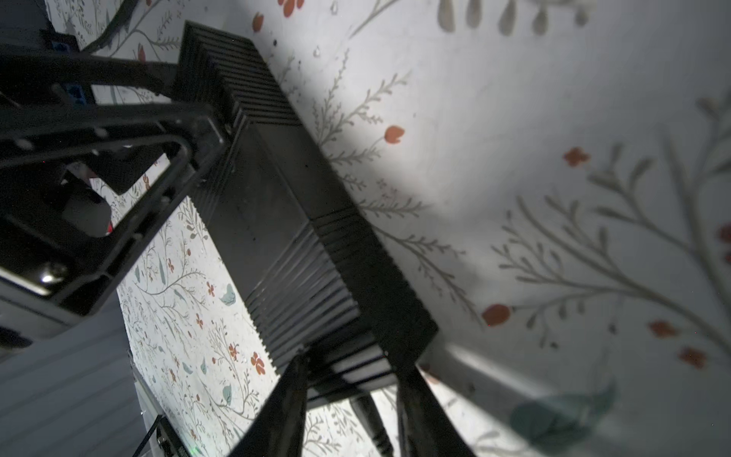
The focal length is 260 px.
measured depth of pixel (453, 352)	3.5 inches.
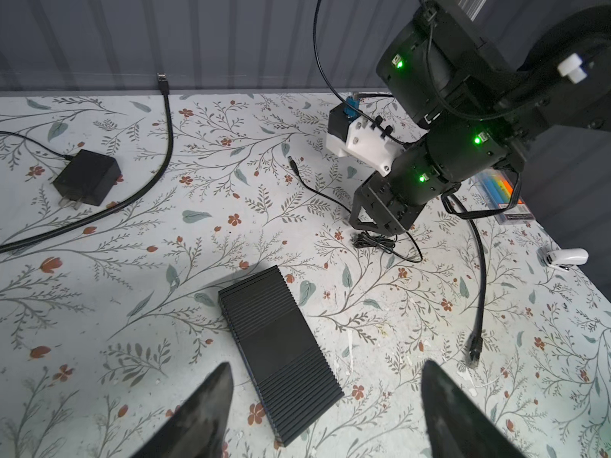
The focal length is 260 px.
measured depth of pixel (168, 128)	15.1 inches.
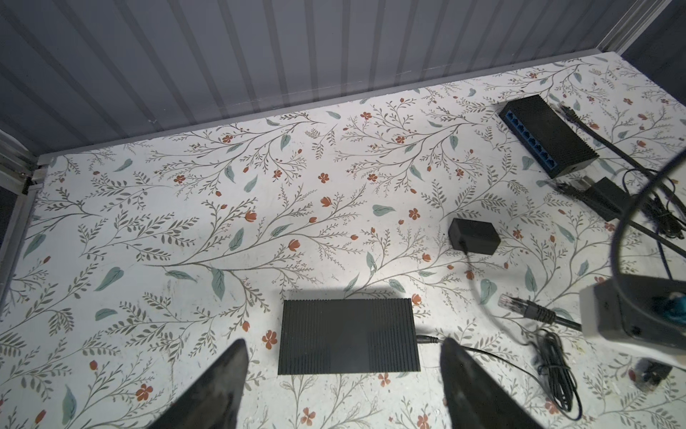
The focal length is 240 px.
measured depth of pixel (130, 239)	12.3 inches.
